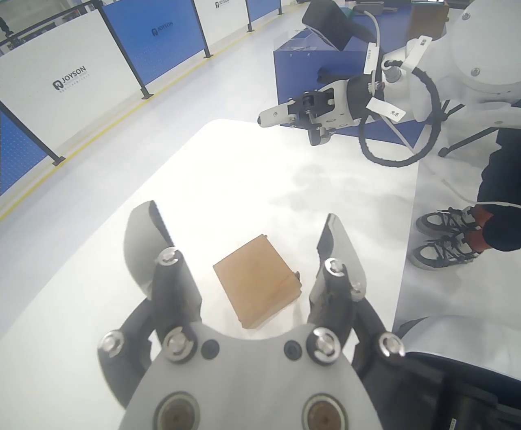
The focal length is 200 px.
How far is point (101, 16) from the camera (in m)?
1.894
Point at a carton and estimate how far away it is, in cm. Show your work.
Location: (257, 281)
Edge pixels: (229, 300), (285, 263)
Size in pixels = sqrt((285 - 229)^2 + (300 - 263)^2) = 67 px
Physical size ≈ 7.7 cm
Distance from the camera = focal length * physical size / size in pixels = 200 * 7.7 / 67 = 23.0 cm
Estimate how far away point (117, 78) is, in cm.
231.2
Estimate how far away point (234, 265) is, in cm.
23.9
